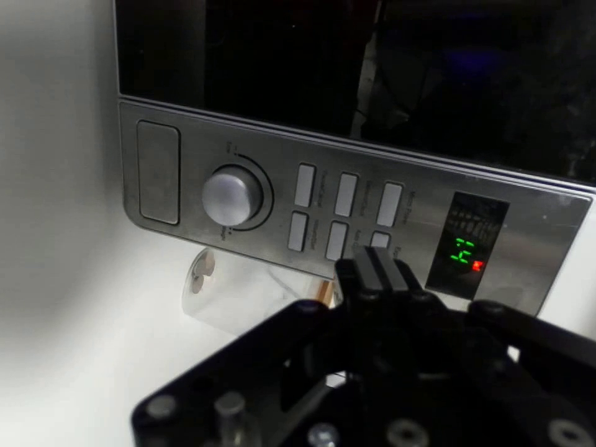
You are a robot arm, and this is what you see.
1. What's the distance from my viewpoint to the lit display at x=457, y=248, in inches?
The depth is 8.6 in.
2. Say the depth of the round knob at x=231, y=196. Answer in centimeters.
I'd say 23.8 cm.
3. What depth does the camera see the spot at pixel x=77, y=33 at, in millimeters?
It's about 226 mm away.
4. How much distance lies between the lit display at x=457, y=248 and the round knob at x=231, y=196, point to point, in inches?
It comes to 4.6 in.
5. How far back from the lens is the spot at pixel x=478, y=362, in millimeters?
Roughly 97 mm.
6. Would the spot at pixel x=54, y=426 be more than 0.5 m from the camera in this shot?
no
